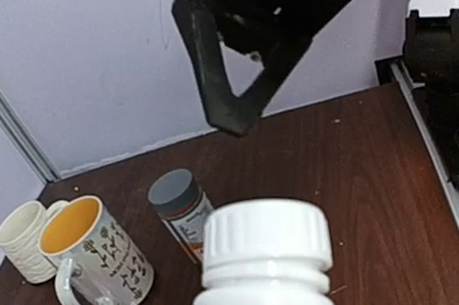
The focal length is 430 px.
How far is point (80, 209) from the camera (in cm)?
46.0
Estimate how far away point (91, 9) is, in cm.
64.5
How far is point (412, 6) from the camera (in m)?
0.400
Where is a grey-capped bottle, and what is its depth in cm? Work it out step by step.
Position in the image: (179, 208)
Endpoints: (167, 227), (208, 200)
Size in pixels = sqrt((208 - 167)**2 + (227 - 200)**2) = 49 px
Physical size ~ 5.1 cm
Depth = focal length * physical size / size in pixels = 430 * 5.1 / 49 = 44.8 cm
